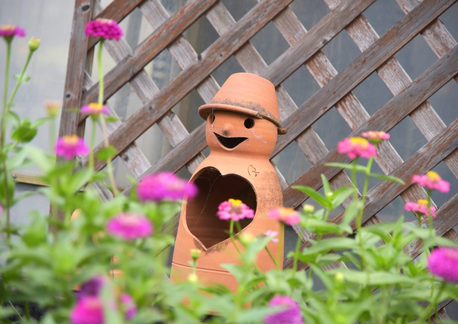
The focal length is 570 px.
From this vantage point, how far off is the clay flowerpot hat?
95.9 cm
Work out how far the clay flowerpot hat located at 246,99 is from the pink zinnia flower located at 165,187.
42.4 cm
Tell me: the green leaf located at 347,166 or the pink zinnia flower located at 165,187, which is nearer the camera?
The pink zinnia flower
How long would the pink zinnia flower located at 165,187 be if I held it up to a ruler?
6.0 cm
